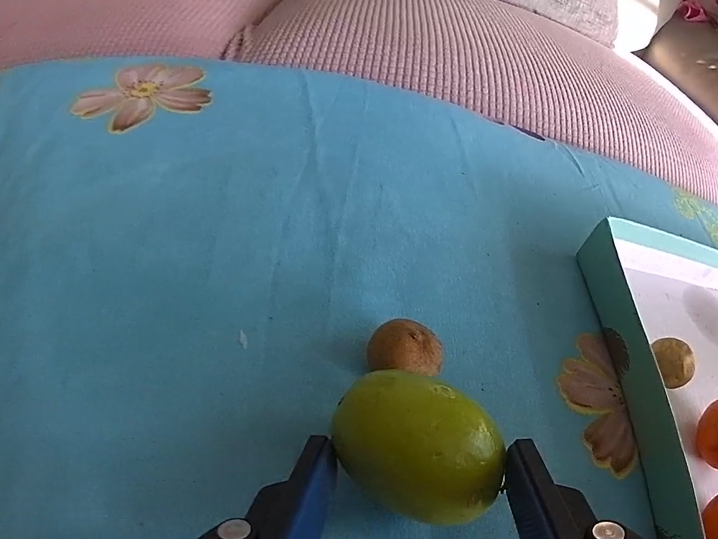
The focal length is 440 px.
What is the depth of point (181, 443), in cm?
11.9
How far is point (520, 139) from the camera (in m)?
0.278
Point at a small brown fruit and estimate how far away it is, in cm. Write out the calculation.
Pixel: (404, 344)
Edges: (368, 343), (442, 349)
Apparent size = √((442 - 368)² + (349 - 343)²) = 74 px
Physical size ≈ 2.5 cm
Depth = focal length × physical size / apparent size = 440 × 2.5 / 74 = 14.9 cm
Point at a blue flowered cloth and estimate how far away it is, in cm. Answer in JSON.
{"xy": [120, 292], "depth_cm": 13.6}
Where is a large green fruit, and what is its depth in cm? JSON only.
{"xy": [419, 446], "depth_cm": 10.2}
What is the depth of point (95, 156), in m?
0.162
